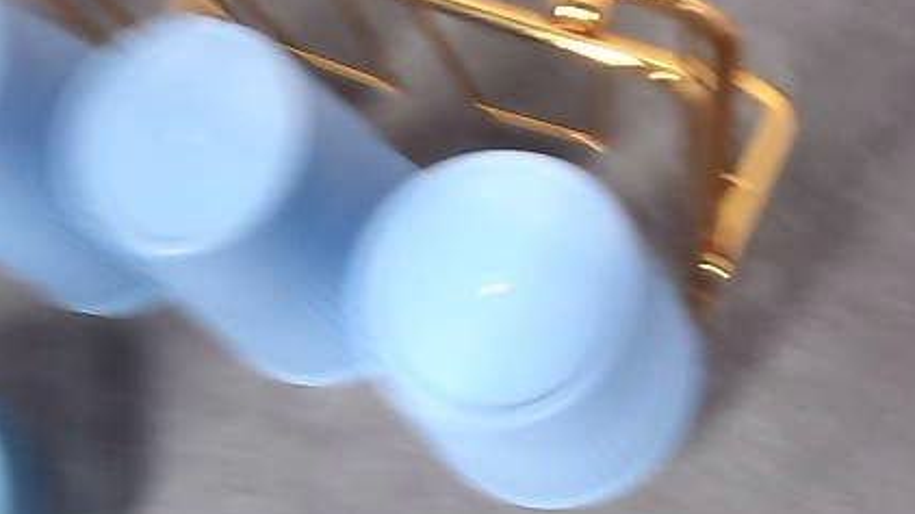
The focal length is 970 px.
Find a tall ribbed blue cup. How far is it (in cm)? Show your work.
Location: (211, 163)
Edges: (166, 287), (326, 92)
Size in pixels = √((326 − 166)² + (287 − 92)²) = 252 px
Physical size ≈ 5.8 cm
Depth = focal length × physical size / size in pixels = 970 × 5.8 / 252 = 22.3 cm
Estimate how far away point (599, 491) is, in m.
0.24
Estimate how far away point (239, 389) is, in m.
0.37
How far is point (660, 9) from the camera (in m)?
0.16
